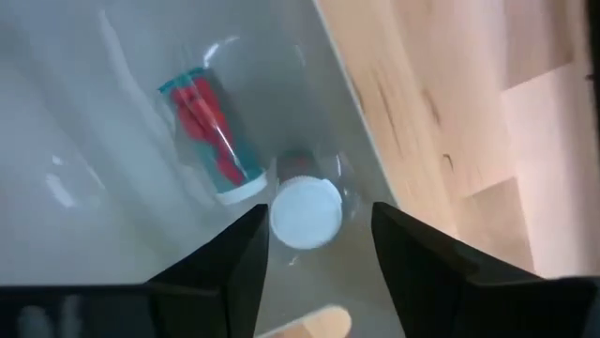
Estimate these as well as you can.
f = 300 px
<question>Which object, pixel 58,241 or the white-capped bottle at 307,211, has more distance to the camera?</question>
<answer>pixel 58,241</answer>
<question>how much further is pixel 569,228 than pixel 133,160 from the cam
Answer in cm.</question>
<answer>3.5</answer>
<question>Report the depth value at pixel 286,176. Answer in cm.</question>
<answer>13.1</answer>
<question>Give an estimate of the distance between pixel 58,241 and pixel 58,64. Answer in cm.</question>
<answer>9.8</answer>
<question>Which is the more faraway one, pixel 143,139 or pixel 420,212?</question>
<answer>pixel 420,212</answer>
<question>How distant is pixel 569,228 from the white-capped bottle at 307,211 (cm)?</question>
<answer>19.6</answer>
<question>Find the distance between pixel 58,64 and the camera. Answer in cm.</question>
<answer>14.5</answer>
<question>How much is the distance from pixel 133,160 to pixel 286,176 (cm)?</question>
<answer>8.8</answer>
